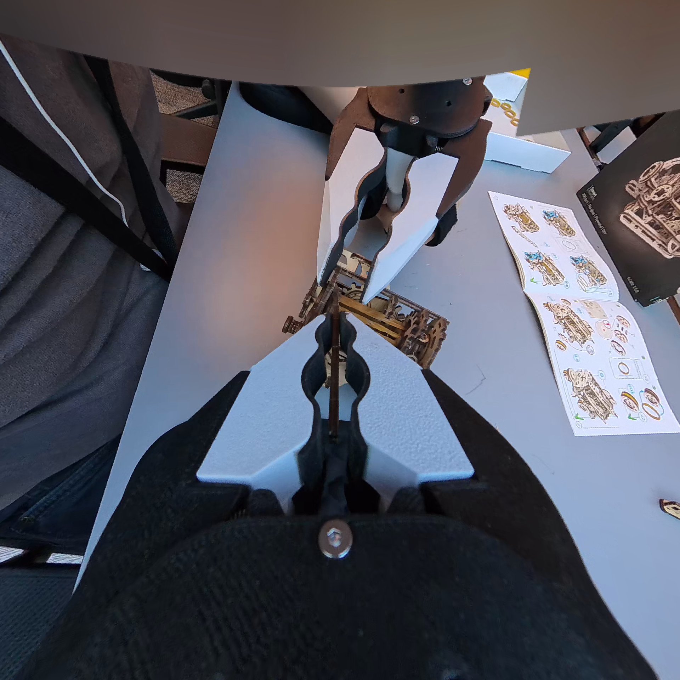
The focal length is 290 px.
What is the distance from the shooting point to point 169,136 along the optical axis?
41.5 cm

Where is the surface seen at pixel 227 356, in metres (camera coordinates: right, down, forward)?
(-0.082, 0.012, 0.208)

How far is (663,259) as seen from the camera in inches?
13.15

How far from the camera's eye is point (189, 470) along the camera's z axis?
65mm

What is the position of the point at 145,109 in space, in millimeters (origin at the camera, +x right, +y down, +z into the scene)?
(-141, -167, 207)

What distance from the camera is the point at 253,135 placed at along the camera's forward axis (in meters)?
0.306

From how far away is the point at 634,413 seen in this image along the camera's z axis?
0.284 meters

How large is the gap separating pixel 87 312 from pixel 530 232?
0.457m

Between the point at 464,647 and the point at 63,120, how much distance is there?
24.4 centimetres

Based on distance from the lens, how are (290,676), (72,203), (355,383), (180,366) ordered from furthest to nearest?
(180,366) > (72,203) > (355,383) > (290,676)

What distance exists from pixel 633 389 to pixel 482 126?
309 mm

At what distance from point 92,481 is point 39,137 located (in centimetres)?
27.7

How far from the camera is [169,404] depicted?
0.609ft

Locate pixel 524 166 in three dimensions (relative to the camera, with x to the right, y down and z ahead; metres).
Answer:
(0.273, -0.256, 0.421)

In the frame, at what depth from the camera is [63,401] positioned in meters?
0.198

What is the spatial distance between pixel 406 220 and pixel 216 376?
0.161 m

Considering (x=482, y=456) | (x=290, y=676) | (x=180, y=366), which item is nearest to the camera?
(x=290, y=676)

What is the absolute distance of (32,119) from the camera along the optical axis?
5.16 inches

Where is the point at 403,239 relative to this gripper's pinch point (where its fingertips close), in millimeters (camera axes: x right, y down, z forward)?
(38, -45, 11)

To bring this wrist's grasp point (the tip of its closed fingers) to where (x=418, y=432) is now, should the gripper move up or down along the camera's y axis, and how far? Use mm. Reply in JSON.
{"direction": "down", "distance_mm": 37}

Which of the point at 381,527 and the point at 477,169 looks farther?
the point at 477,169

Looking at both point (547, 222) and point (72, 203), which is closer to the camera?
point (72, 203)

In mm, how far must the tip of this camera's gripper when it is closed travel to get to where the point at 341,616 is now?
124

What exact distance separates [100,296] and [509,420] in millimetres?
327

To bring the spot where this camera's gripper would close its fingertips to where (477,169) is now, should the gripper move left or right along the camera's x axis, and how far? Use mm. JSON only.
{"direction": "right", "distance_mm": 83}

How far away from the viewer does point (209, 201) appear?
257mm
